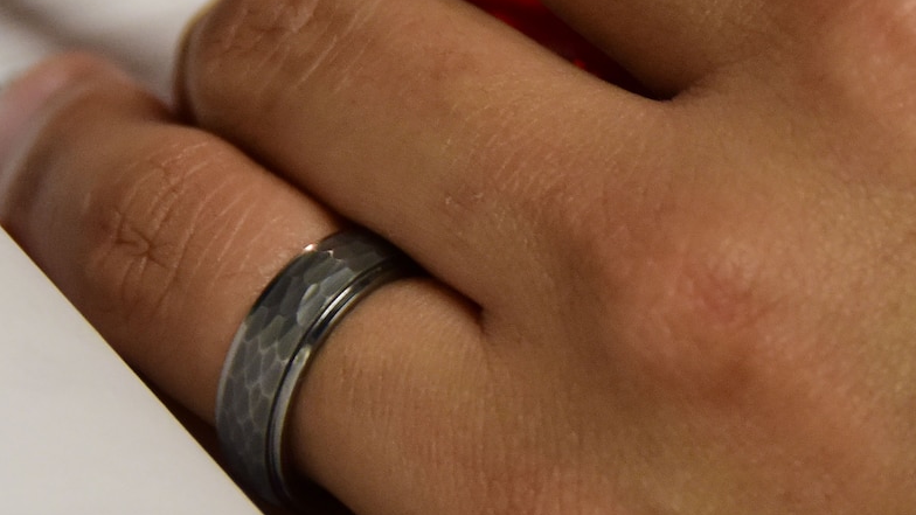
Of the pair the spot at (23, 195) and the spot at (738, 489), the one farther out is the spot at (23, 195).
The camera depth at the silver ring is 18 centimeters.
The segment joining the spot at (738, 489) and the silver ring located at (290, 354) has a length of 4 centimeters.
The spot at (411, 37) appears at a camera distance of 18 centimeters.
The distance between the lens and the spot at (568, 473) is 17 centimeters.
